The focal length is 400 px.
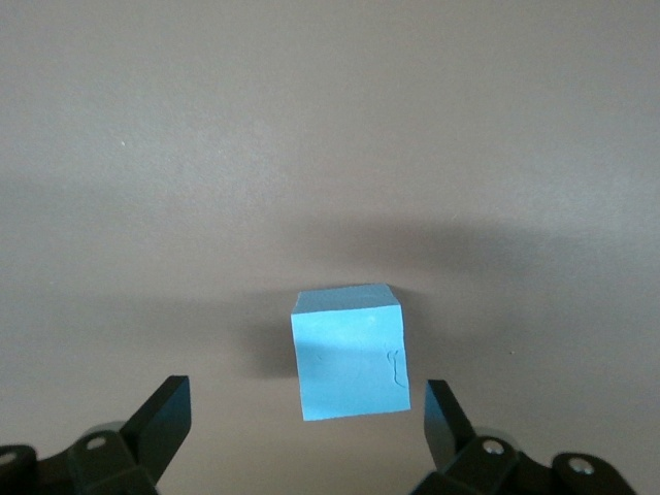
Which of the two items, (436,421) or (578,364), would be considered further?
(578,364)

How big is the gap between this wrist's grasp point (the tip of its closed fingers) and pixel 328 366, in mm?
46

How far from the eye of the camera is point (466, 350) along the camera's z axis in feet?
0.900

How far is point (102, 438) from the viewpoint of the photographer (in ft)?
0.347

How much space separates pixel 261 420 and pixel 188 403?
14.0 centimetres

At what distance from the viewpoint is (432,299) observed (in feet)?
0.888

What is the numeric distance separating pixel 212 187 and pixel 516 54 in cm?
21.5

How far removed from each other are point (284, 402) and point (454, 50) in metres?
0.261

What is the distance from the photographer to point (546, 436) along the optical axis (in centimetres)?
28.1

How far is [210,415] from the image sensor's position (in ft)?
0.907

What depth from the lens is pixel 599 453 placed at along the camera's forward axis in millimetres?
283

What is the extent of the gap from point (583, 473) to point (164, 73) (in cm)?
28.6

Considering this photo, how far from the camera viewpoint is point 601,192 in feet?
0.871

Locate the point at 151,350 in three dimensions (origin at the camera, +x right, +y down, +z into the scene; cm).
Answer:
(-12.4, 6.7, 27.2)

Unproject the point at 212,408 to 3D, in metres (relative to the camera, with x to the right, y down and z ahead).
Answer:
(-0.083, 0.109, 0.276)

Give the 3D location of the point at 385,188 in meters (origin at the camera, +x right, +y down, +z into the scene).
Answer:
(0.034, -0.042, 0.263)

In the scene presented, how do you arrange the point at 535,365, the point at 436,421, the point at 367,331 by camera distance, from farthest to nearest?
the point at 535,365, the point at 367,331, the point at 436,421

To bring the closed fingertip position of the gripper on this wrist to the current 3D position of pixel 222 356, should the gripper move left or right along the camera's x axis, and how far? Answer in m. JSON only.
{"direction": "left", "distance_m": 0.066}

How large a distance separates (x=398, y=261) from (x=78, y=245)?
0.213 metres

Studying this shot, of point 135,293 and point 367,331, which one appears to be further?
point 135,293

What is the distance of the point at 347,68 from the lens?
0.256 m

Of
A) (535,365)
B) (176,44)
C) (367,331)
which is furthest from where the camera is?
(535,365)

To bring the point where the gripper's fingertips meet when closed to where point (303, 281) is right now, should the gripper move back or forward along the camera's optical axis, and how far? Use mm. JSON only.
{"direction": "forward", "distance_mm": 104}

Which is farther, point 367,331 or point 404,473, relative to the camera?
point 404,473

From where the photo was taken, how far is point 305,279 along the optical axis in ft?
0.881

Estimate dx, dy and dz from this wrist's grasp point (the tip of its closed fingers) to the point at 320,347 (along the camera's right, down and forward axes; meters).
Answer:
(0.004, -0.013, 0.044)
